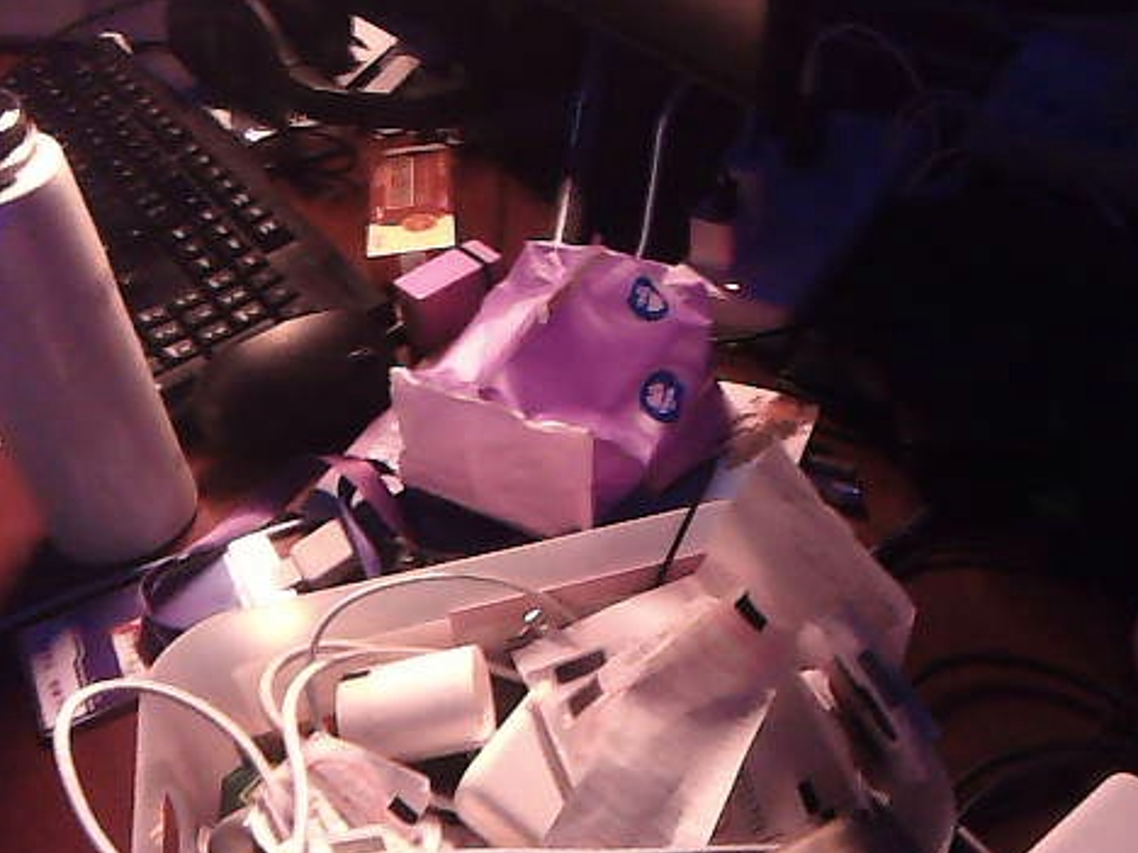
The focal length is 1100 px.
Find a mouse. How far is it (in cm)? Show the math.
Position in the image: (293, 387)
Endpoints: (290, 319), (290, 453)
Size in pixels = 453 − 319 = 134 px
True size ≈ 6.4 cm
Distance from the camera = focal length × true size / size in pixels = 1100 × 6.4 / 134 = 52.5 cm
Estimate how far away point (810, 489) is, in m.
0.329
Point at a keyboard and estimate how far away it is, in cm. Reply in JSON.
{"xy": [212, 253], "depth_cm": 61.5}
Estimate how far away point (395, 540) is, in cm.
47.8
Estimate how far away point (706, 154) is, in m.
0.633
